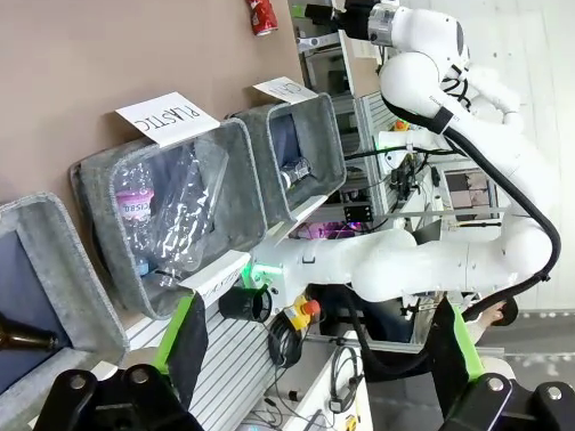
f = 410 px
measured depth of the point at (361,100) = 185.1 cm
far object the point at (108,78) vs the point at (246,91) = the point at (246,91)
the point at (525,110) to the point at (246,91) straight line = 276.5 cm
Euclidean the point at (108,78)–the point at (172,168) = 18.0 cm
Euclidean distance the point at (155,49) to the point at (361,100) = 137.5 cm
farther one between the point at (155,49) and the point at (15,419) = the point at (155,49)
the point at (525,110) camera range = 275.0 cm
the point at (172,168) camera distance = 65.0 cm
